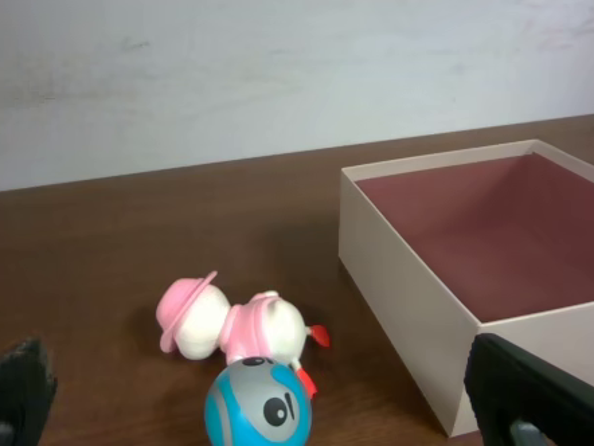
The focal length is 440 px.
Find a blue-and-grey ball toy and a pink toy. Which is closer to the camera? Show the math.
Blue-and-grey ball toy: pixel (257, 400), depth ≈ 21.9 cm
Pink toy: pixel (257, 329), depth ≈ 28.4 cm
Compare the depths: 21.9 < 28.4
Closer to the camera: blue-and-grey ball toy
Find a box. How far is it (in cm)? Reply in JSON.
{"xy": [505, 243], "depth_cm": 41.3}
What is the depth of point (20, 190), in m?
0.596
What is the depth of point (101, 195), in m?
0.567
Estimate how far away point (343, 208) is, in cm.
39.0
